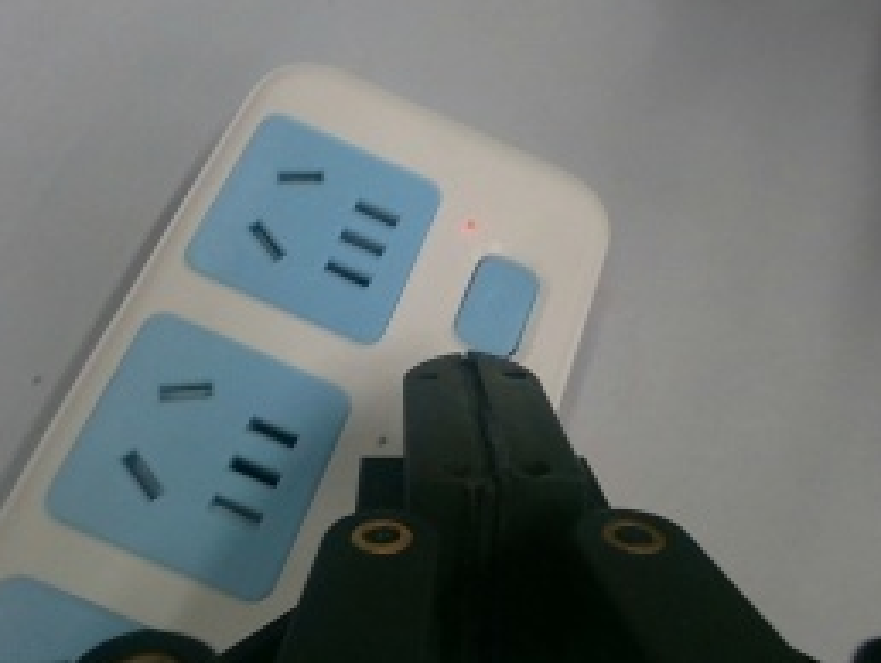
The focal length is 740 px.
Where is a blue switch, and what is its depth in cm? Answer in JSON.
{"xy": [500, 305], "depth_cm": 12.7}
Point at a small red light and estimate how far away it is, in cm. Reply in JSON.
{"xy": [466, 227], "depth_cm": 13.0}
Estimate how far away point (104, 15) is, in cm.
16.8
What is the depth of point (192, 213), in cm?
12.3
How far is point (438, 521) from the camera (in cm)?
7.7
